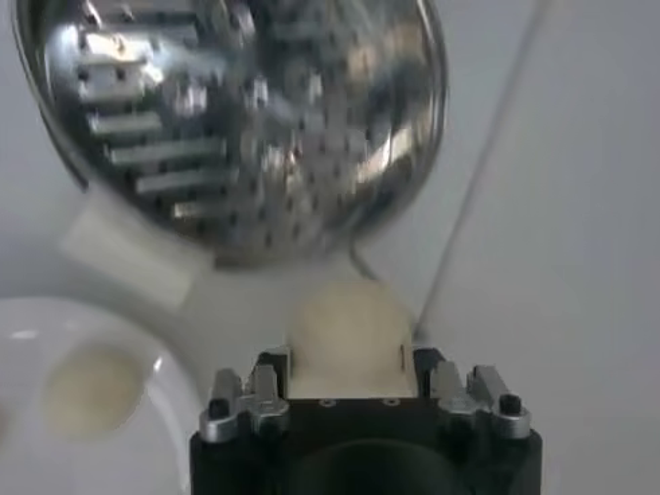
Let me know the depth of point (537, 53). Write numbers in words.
seven hundred twenty-six millimetres
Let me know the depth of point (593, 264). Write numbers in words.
seven hundred forty-two millimetres
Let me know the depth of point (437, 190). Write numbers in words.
six hundred twenty-two millimetres
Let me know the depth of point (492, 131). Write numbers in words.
six hundred seventy-seven millimetres
